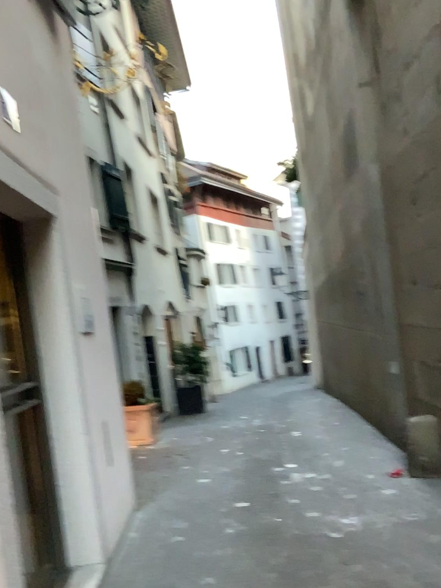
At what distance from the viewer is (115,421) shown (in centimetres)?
443

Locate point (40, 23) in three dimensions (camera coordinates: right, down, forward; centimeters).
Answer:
(-113, -170, 392)

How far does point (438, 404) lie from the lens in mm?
4663

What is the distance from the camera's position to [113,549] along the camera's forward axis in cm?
386

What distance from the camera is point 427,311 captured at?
4703 mm

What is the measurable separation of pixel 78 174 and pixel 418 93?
2562mm

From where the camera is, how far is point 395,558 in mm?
3325

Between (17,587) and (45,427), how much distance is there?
142 centimetres

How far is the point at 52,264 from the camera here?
11.8 ft

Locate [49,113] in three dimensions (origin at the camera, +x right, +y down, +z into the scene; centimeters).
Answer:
(-106, -111, 383)

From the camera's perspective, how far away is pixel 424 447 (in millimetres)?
4900

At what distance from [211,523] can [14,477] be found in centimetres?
156

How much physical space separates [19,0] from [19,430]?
2413 millimetres

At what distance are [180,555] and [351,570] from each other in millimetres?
1061

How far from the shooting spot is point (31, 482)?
11.5ft

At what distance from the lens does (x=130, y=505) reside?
4.56 metres

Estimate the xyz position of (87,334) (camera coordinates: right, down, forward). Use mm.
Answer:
(-867, 264, 3993)
